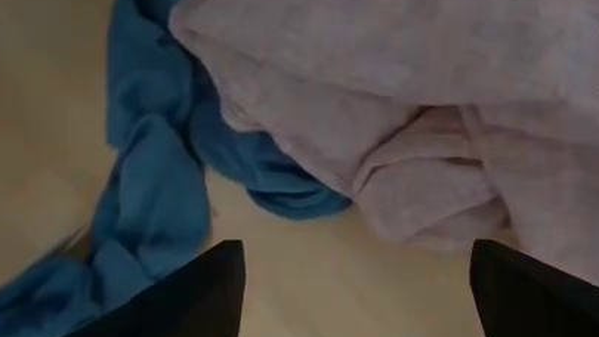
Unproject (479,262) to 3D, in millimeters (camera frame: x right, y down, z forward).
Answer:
(38, 20, 99)

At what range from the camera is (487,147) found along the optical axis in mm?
202

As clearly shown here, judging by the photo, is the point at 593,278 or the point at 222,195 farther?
the point at 222,195

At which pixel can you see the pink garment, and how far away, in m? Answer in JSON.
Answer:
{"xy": [530, 99], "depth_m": 0.165}

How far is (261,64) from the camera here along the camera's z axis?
213 mm

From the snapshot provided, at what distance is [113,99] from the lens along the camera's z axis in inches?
11.07

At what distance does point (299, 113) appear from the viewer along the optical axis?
217mm

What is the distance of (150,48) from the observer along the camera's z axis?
0.270 meters

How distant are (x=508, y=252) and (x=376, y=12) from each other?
0.393 feet

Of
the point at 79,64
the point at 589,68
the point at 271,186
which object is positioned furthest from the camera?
the point at 79,64

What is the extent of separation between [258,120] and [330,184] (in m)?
0.050

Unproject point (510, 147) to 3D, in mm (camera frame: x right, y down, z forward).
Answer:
(88, -9, 197)

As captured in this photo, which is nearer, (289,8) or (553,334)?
(553,334)

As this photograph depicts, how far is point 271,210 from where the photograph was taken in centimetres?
27.1

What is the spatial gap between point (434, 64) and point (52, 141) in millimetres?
246

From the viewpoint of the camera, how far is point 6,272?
1.032 feet

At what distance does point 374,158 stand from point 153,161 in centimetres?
12.3

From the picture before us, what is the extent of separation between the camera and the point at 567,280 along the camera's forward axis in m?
0.080
